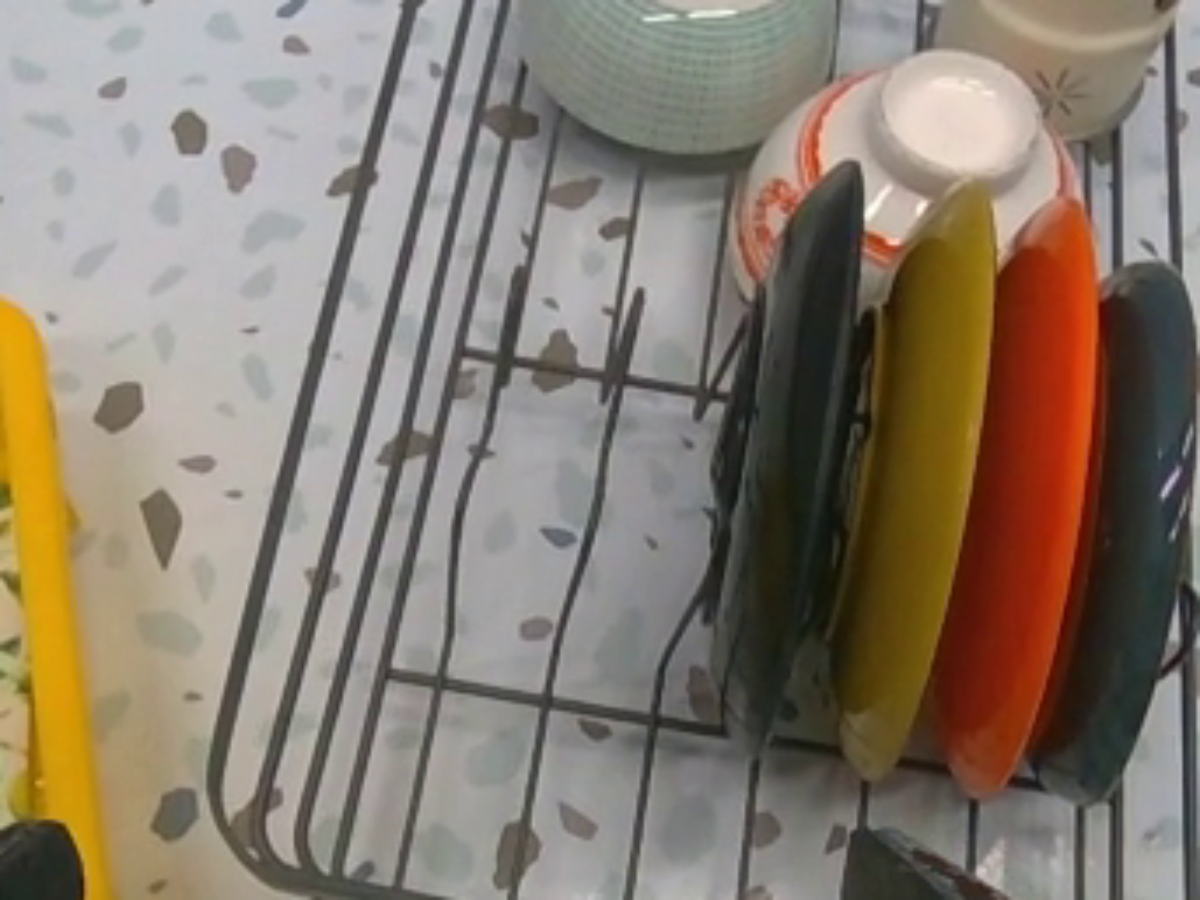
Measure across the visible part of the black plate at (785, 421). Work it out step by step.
Real size ≈ 12.8 cm
Edges: (755, 751), (806, 196)
Size in the image = √((806 − 755)² + (751 − 196)²) = 557 px
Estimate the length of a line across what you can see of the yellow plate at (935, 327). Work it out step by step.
Real size ≈ 13.8 cm
Edges: (875, 776), (953, 189)
Size in the image = √((953 − 875)² + (776 − 189)²) = 592 px
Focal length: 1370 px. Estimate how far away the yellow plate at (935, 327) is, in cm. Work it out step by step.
Depth = focal length × real size / size in the image = 1370 × 13.8 / 592 = 31.9 cm
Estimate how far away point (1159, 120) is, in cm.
50.6
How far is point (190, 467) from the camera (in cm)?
42.4
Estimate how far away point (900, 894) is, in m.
0.126
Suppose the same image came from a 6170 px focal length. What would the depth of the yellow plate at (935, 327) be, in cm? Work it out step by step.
Depth = focal length × real size / size in the image = 6170 × 13.8 / 592 = 143.8 cm
